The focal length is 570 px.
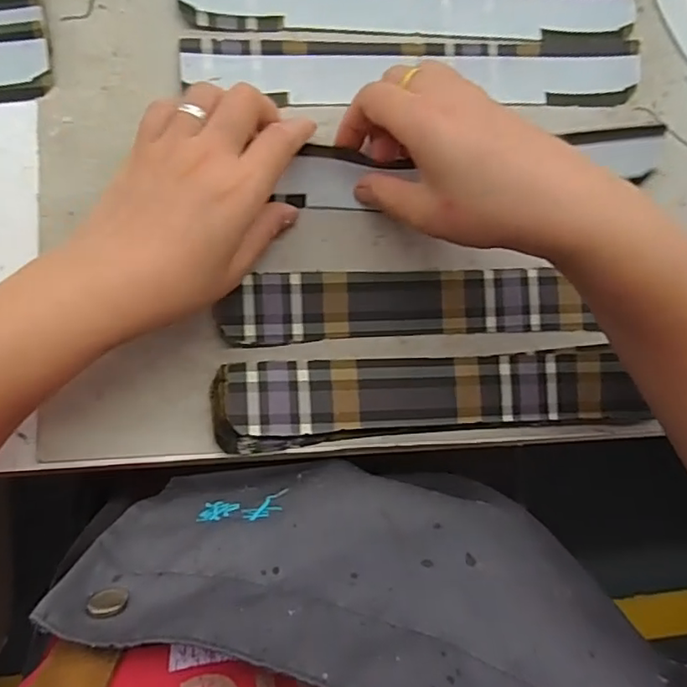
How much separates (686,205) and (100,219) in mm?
334

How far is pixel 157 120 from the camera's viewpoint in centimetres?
24.7

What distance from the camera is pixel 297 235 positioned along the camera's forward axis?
30.6 centimetres

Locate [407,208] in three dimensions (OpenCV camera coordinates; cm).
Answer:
(2.9, -6.5, 26.8)

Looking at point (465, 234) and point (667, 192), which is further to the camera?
point (667, 192)

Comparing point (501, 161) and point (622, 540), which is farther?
point (622, 540)

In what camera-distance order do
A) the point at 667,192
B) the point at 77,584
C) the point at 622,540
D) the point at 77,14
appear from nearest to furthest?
the point at 77,584 < the point at 77,14 < the point at 667,192 < the point at 622,540

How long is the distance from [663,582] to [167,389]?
38.1 cm

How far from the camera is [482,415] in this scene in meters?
0.32

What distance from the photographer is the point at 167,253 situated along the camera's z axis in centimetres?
22.8

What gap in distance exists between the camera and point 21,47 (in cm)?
25.7

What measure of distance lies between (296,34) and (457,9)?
9.4 cm

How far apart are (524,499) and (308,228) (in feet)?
1.10

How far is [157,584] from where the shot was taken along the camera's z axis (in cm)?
21.7

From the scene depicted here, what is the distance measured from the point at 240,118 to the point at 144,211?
6.3 centimetres

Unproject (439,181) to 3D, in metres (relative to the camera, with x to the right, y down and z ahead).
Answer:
(0.041, -0.071, 0.248)

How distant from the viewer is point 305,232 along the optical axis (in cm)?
30.7

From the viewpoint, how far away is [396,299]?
12.68 inches

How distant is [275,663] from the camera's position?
174mm

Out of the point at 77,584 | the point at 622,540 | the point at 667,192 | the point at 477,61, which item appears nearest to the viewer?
the point at 77,584

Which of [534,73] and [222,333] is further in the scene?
[534,73]

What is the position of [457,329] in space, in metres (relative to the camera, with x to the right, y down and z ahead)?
(0.062, -0.009, 0.327)

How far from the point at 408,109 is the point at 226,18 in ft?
0.40
